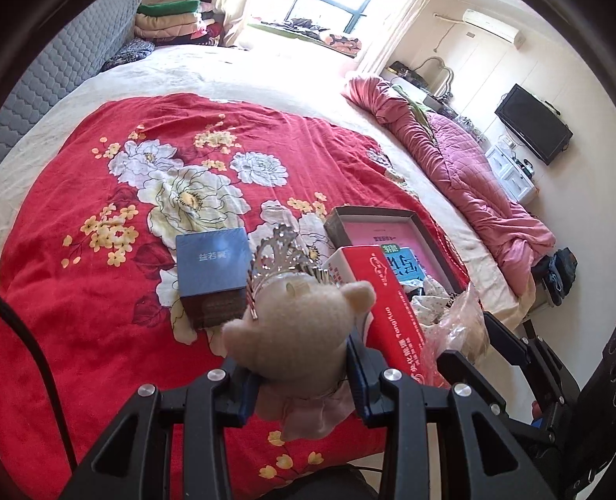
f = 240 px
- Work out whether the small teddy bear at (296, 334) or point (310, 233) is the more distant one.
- point (310, 233)
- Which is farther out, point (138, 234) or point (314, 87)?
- point (314, 87)
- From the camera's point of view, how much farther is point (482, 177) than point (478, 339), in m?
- 0.619 meters
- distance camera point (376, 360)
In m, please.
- 0.084 meters
